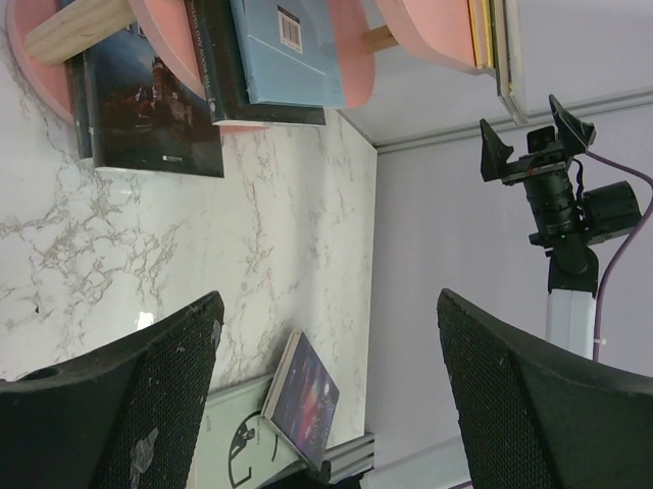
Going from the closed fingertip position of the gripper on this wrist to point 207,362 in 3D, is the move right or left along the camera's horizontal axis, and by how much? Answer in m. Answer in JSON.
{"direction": "left", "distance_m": 0.040}

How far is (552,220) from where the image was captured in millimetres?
526

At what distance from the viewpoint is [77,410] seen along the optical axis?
66 millimetres

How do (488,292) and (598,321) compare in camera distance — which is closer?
(598,321)

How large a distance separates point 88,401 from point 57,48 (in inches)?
15.17

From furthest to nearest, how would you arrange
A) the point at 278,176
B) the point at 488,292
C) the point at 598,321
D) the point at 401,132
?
1. the point at 401,132
2. the point at 488,292
3. the point at 278,176
4. the point at 598,321

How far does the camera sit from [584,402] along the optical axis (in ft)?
0.201

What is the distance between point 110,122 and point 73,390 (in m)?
0.365

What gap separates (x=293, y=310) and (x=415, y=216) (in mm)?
444

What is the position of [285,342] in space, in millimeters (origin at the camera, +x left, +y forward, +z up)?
(81, 683, -165)

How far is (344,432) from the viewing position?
32.67 inches

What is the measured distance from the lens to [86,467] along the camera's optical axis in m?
0.069

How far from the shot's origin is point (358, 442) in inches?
34.41

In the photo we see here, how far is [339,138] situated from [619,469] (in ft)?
2.865

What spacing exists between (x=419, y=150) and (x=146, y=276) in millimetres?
771

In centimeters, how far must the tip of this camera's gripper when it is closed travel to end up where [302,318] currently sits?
59.2

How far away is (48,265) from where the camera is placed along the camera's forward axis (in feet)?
1.247

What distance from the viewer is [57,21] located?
1.049ft

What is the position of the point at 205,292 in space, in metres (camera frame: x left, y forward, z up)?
(0.172, 0.542, -0.063)

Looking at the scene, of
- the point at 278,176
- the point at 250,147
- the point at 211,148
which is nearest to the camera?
the point at 211,148

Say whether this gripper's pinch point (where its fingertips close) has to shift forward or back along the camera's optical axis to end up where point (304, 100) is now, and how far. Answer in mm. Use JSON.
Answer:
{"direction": "forward", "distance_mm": 221}

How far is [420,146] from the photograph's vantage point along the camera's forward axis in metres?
1.028

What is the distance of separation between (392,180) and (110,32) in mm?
806

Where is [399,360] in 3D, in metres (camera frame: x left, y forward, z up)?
(-0.158, 0.945, -0.270)

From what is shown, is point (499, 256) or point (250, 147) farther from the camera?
point (499, 256)

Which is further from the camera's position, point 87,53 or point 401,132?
point 401,132

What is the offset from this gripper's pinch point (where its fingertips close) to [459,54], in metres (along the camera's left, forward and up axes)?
(-0.106, 0.177, 0.177)
